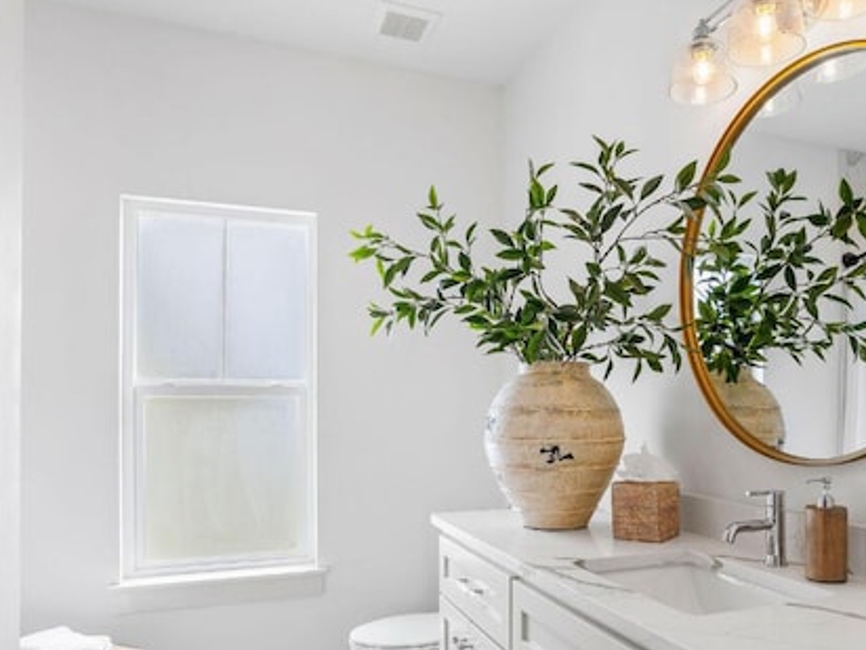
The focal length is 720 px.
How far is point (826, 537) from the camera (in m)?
1.308
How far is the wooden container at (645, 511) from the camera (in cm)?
173.3
